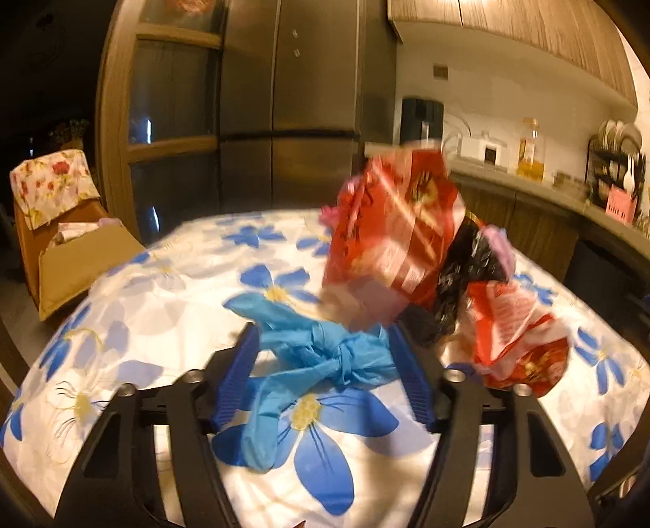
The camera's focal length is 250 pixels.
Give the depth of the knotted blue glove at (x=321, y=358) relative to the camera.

Around 5.2in.

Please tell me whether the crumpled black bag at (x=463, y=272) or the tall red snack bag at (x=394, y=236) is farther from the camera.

The crumpled black bag.

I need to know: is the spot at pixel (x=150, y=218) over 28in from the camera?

Yes.

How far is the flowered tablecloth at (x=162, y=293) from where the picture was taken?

Around 8.0in.

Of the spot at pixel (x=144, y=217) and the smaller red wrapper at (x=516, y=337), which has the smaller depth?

The smaller red wrapper at (x=516, y=337).

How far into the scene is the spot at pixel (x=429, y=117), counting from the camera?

Around 40.0in.

